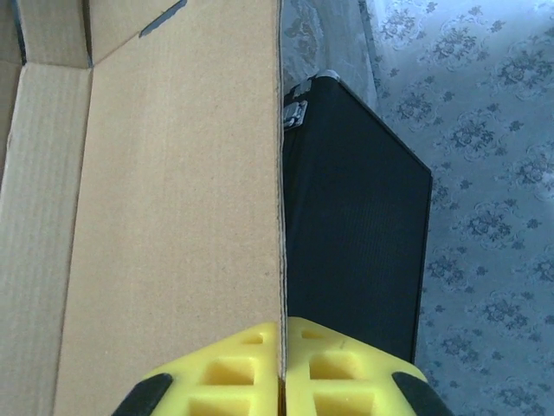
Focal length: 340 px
> Are the gripper fingertips closer than 20 cm to the box at (141, 125)? Return a boolean.
True
> Gripper pointing at the black case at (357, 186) with under 5 cm of offset from its axis? Return a boolean.
False
